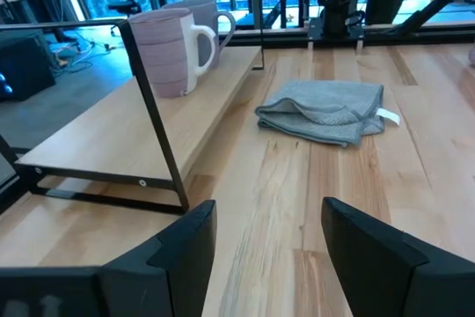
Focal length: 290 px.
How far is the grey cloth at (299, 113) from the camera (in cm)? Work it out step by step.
True span ~ 16.4 cm
Edge pixels: (255, 113), (375, 113)
Span in pixels = 375 - 255 = 120 px
Distance = focal length * true span / span in pixels = 290 * 16.4 / 120 = 39.6 cm
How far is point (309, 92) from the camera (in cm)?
44.0
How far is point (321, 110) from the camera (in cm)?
38.3
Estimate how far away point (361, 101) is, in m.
0.406
